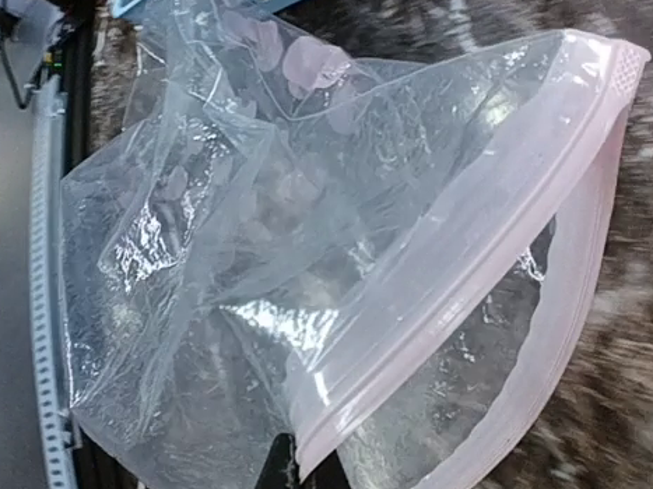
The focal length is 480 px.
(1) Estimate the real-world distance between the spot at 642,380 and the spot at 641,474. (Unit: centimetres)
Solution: 4.1 cm.
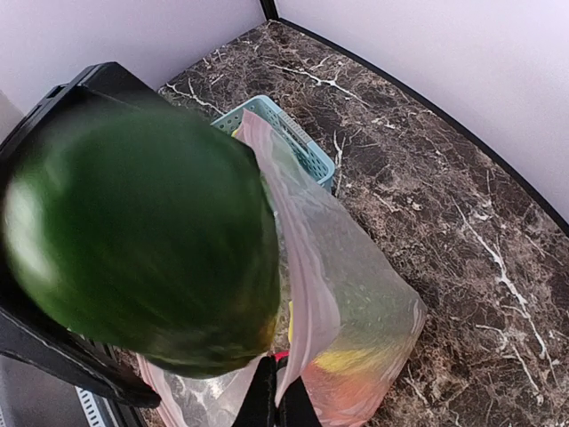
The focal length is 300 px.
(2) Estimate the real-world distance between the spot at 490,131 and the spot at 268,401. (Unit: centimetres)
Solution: 54.1 cm.
